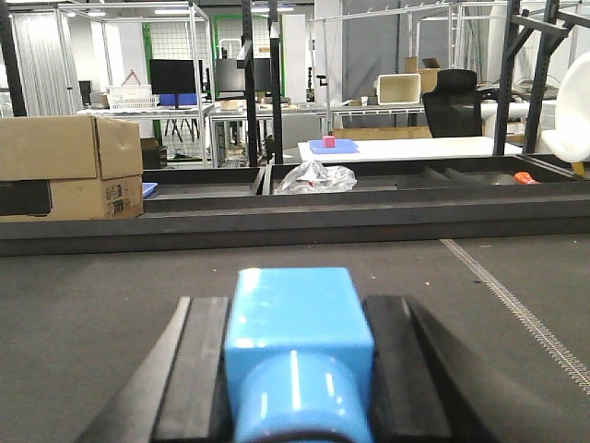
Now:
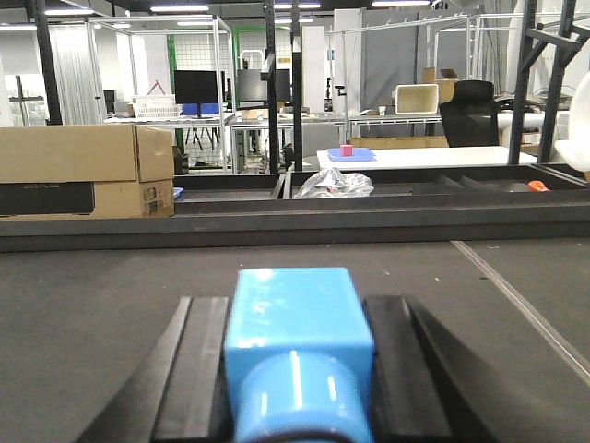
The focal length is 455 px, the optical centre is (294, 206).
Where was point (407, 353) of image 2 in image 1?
on the gripper
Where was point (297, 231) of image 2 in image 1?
[275, 230]
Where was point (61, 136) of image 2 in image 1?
[12, 129]
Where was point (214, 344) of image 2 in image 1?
on the gripper
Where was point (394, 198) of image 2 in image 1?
[378, 193]
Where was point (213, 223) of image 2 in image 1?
[183, 224]
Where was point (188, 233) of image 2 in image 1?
[156, 235]
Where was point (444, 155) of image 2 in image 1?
[428, 146]
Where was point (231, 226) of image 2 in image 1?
[204, 227]
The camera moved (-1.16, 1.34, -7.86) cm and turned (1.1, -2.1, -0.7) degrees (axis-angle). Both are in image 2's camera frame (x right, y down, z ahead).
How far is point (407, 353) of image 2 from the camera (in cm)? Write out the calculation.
Match in image 1: it moves with the camera, so can't triangulate
Depth by eye ≈ 8.8 cm
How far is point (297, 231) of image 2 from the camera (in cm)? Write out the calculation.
Match in image 1: (275, 230)
Lens distortion: small
Corrected for the turn = (275, 230) rotated by (-1.1, 2.1, 0.7) degrees = (291, 239)
Parallax in y = 239 - 231 = 8 px, too small to triangulate
Depth by eye ≈ 105.1 cm
